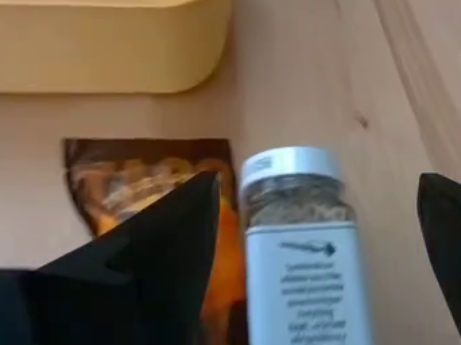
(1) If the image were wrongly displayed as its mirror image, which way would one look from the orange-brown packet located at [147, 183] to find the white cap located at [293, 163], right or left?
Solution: Left
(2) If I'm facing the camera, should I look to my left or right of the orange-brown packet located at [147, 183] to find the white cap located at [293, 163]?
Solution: Left
